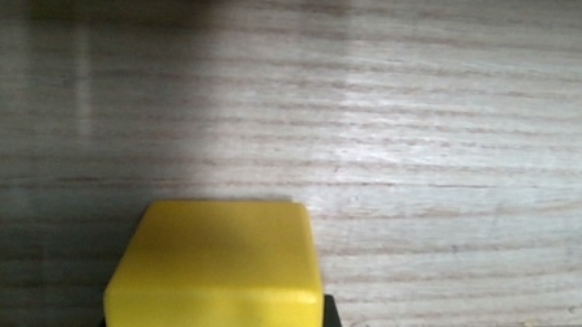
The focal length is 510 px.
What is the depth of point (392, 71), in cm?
16.1
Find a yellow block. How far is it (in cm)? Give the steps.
Pixel: (214, 298)
Edge pixels: (107, 325), (321, 325)
Span in the image = 321 - 107 = 214 px
Real span ≈ 4.9 cm
Distance = focal length × real span / span in the image = 510 × 4.9 / 214 = 11.7 cm
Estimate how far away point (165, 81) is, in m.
0.154
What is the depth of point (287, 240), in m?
0.136
